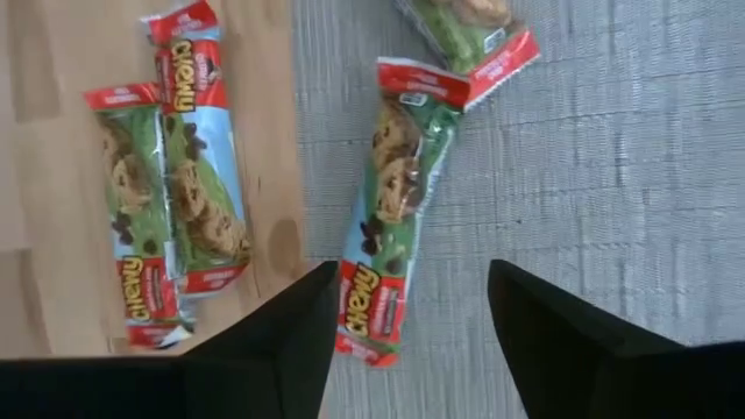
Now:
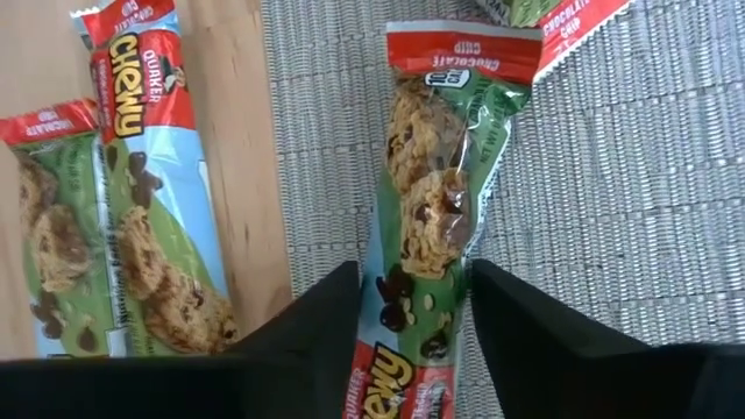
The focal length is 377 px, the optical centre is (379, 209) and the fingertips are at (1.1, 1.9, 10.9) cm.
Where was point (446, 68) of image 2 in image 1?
[414, 91]
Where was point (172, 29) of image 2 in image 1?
[215, 39]
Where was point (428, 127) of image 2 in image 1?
[399, 129]
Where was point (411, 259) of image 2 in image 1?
[382, 211]
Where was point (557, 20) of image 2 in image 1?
[485, 68]
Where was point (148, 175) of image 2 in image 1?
[197, 139]
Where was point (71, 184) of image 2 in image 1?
[140, 140]
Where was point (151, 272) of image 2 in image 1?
[196, 204]
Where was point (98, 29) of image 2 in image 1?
[159, 31]
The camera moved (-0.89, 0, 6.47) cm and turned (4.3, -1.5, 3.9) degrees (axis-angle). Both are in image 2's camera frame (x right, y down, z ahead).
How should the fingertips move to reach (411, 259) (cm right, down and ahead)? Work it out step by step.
Same point in image 1: (382, 211)
Lens distortion: small
With the camera's turn undone = (382, 211) rotated by (-4.3, 1.5, -3.9) degrees = (393, 239)
Disparity in y = 239 - 259 = -20 px
Pixels from centre = 239 - 209 = 30 px
Depth = (focal length * move down - pixels from centre * move ahead) / disparity = (377 * 0 - 30 * 6.47) / (-20) = (0 - 194.1) / (-20) = -194.1 / (-20) = 9.7 cm
Right of the camera = (x - centre x) * depth / focal length = (411 - 379) * 9.7 / 377 = 0.8 cm
Down from the camera = (y - centre y) * depth / focal length = (259 - 209) * 9.7 / 377 = 1.3 cm
Offset = (right, down, depth) - fingertips = (0.8, 1.3, 9.7) - (1.1, 1.9, 10.9) = (-0.3, -0.6, -1.2) cm
Between the fingers? yes
